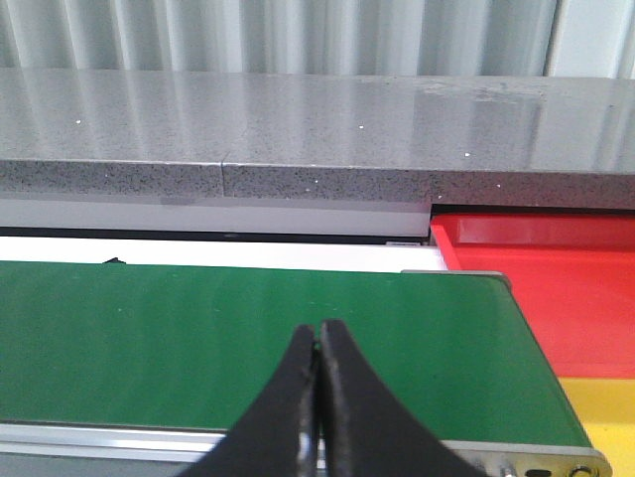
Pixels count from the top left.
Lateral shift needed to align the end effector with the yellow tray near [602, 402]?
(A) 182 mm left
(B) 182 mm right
(B)
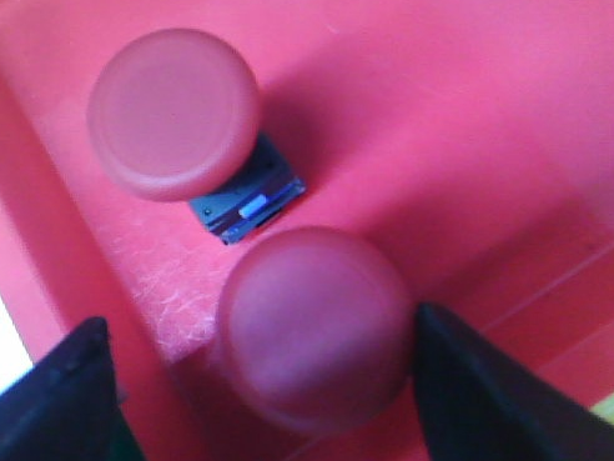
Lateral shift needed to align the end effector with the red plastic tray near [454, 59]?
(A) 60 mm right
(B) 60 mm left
(A)
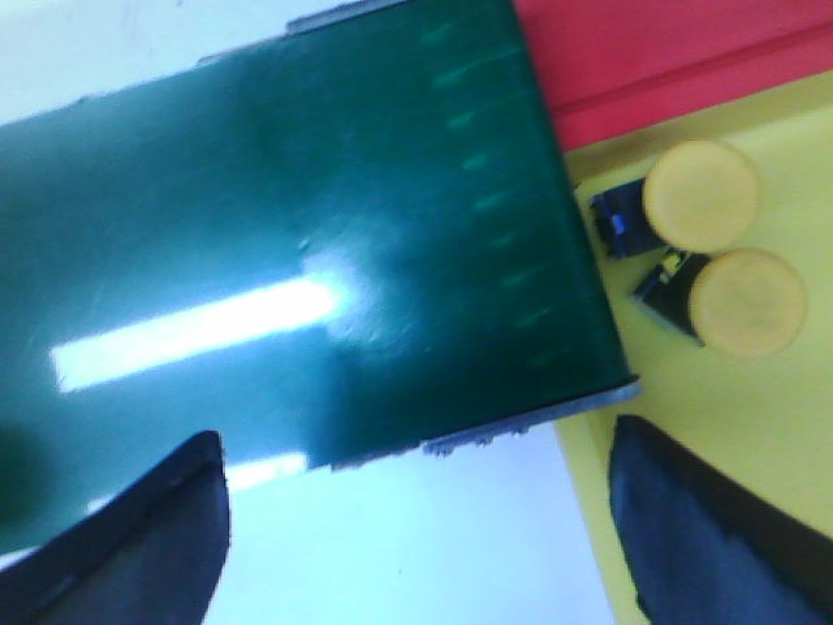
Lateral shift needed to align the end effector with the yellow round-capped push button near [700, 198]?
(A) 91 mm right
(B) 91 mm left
(A)
